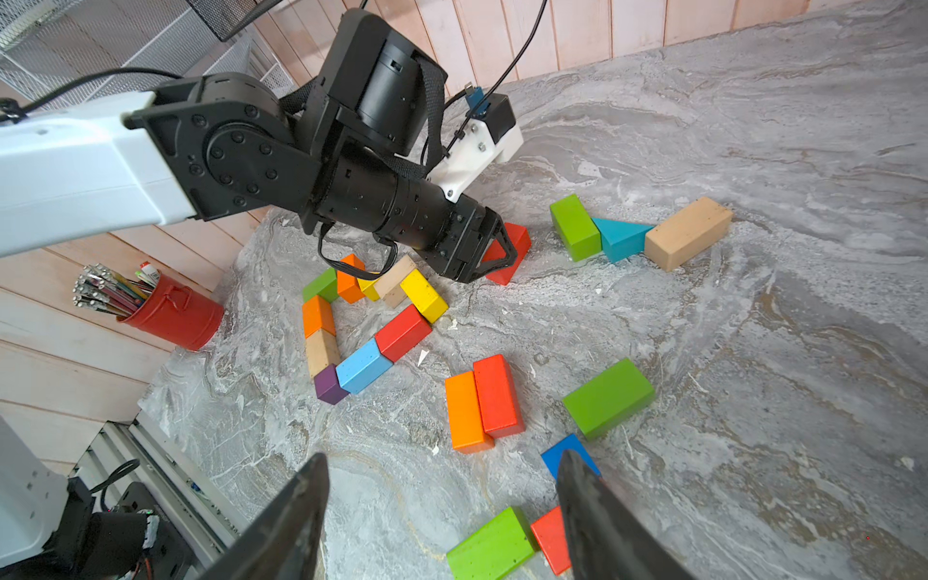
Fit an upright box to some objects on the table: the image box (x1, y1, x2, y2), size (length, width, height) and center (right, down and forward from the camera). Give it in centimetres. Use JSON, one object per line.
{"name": "natural wooden block", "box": [644, 197, 733, 272], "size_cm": [6.3, 3.1, 3.0], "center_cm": [20.1, -4.3, 30.4]}
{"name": "blue block", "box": [593, 218, 653, 262], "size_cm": [4.5, 2.9, 3.0], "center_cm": [15.3, -4.1, 32.5]}
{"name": "blue block", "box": [336, 339, 392, 394], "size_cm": [5.7, 2.8, 2.9], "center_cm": [-11.4, 8.6, 37.4]}
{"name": "purple block", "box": [314, 364, 349, 405], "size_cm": [3.0, 3.0, 3.0], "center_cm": [-15.2, 10.8, 37.8]}

